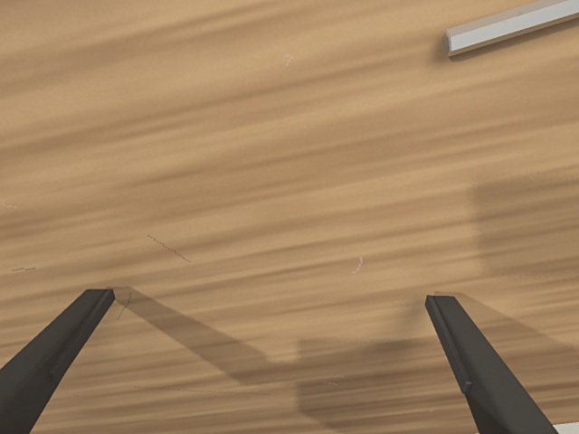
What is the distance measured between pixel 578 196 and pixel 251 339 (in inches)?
4.27

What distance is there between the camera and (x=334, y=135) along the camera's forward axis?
95mm

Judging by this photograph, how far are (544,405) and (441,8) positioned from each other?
0.150 meters

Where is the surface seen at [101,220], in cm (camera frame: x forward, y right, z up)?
(10.8, -5.5, -0.1)

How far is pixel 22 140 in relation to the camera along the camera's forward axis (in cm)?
9.7

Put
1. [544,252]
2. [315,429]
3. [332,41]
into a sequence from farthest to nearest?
[315,429] → [544,252] → [332,41]

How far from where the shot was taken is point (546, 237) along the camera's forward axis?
0.108 m

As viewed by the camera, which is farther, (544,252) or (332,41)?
(544,252)

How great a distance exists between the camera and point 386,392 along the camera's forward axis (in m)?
0.142

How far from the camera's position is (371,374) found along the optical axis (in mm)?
137

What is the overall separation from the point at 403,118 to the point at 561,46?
3.8cm

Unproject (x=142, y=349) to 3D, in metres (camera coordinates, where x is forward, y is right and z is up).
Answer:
(0.133, -0.053, -0.048)

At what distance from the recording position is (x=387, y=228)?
0.108 m

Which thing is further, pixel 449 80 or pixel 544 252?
pixel 544 252

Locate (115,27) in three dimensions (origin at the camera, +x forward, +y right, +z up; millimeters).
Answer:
(84, -40, 43)

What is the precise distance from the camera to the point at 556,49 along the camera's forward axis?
85 mm

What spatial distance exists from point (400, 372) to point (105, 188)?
11.8cm

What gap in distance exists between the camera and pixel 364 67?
87 millimetres

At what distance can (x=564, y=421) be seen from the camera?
14.8 cm

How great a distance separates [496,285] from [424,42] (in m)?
0.078

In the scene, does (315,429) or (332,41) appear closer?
(332,41)

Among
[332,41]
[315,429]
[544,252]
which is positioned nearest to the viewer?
[332,41]

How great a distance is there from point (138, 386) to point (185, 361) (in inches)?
0.96
